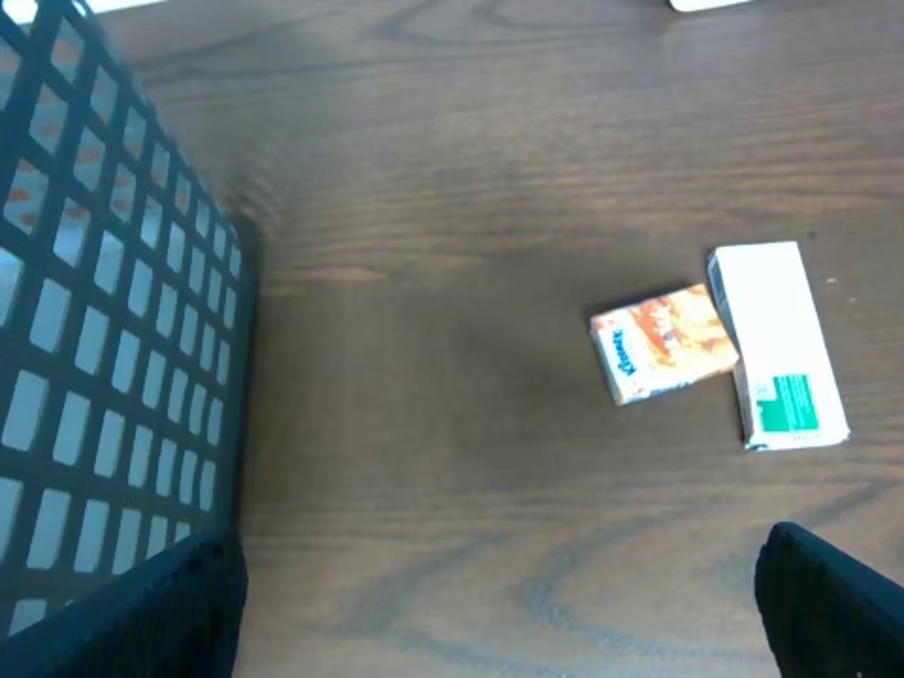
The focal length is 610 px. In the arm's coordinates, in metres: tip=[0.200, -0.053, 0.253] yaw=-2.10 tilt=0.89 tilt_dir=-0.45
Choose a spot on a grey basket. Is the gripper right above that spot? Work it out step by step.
Grey basket: at (74, 285)
Spot straight below the gripper: (546, 602)
Gap right in the picture: about -0.176 m
Gap up in the picture: about 0.108 m
Picture right, in the arm's axes = (cos(yaw), sin(yaw)) = (cos(-2.10), sin(-2.10)) = (-0.505, -0.863)
Picture up, in the arm's axes = (-sin(yaw), cos(yaw)) = (0.863, -0.505)
Move = gap right * picture right + gap up * picture up = -0.176 * (-0.505, -0.863) + 0.108 * (0.863, -0.505) = (0.182, 0.097) m
Target = tip + move = (0.200, -0.053) + (0.182, 0.097) = (0.382, 0.044) m
Length of the move = sqrt(0.182^2 + 0.097^2) = 0.206 m
Lined up (within 0.02 m)? 0.206 >= 0.02, so no
